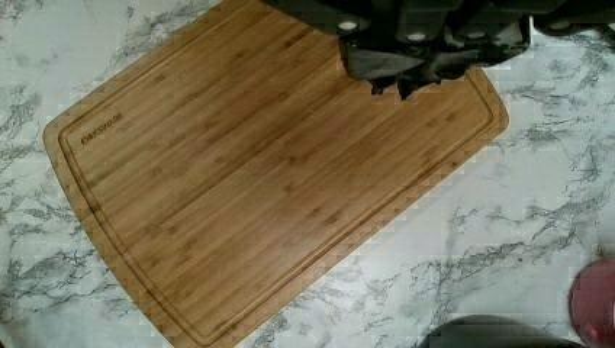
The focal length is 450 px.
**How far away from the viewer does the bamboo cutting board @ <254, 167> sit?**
about 45.1 cm

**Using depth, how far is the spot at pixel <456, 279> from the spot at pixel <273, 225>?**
about 19.1 cm

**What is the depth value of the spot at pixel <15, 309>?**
about 44.1 cm

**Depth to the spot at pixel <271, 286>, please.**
about 43.3 cm

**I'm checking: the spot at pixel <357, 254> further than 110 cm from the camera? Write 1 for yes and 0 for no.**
0

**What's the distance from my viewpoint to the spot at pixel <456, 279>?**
about 45.1 cm

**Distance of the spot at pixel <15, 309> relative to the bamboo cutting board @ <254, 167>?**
about 27.4 cm

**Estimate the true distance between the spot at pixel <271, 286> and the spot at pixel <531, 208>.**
about 27.6 cm

